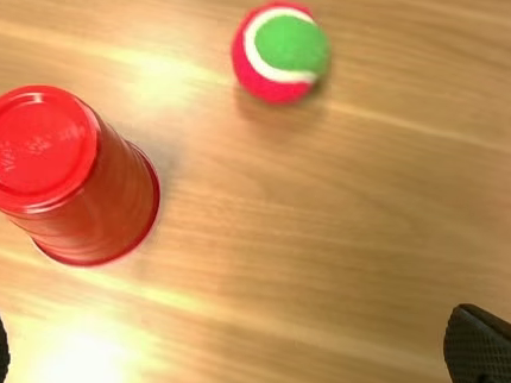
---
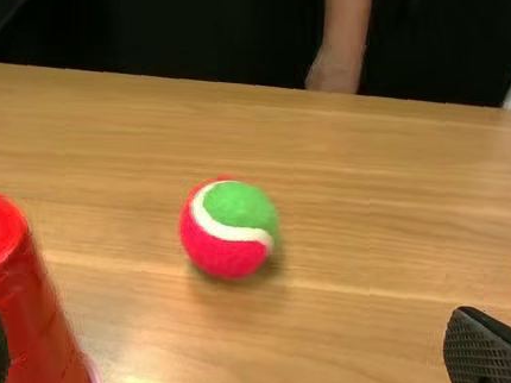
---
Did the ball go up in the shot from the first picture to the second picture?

no

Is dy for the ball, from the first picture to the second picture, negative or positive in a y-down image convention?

positive

